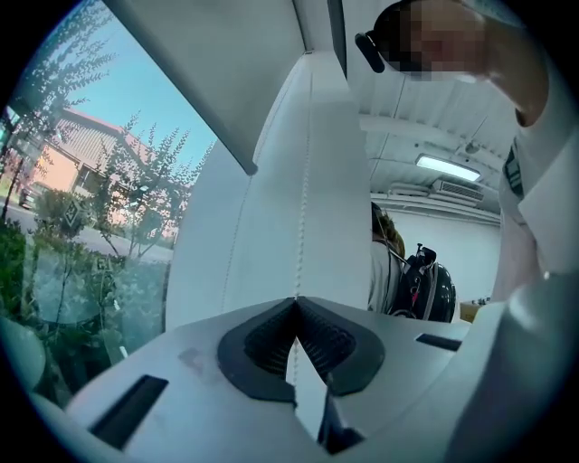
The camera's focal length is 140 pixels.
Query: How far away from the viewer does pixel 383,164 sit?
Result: 79.9 inches
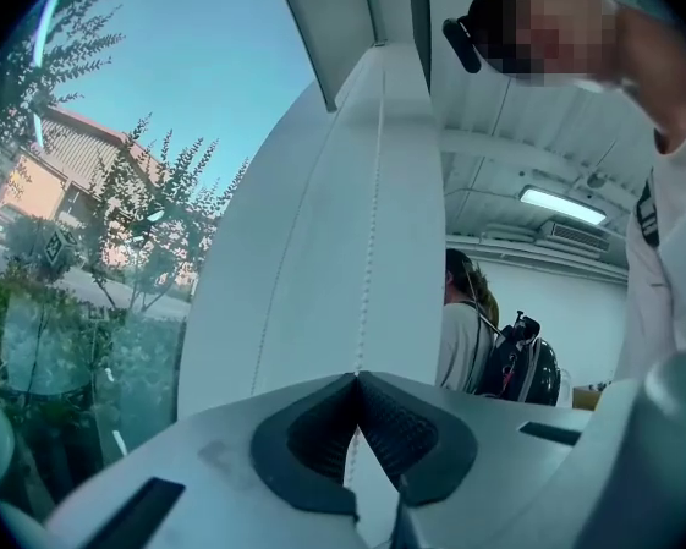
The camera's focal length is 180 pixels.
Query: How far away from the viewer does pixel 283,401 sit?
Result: 2.6 inches
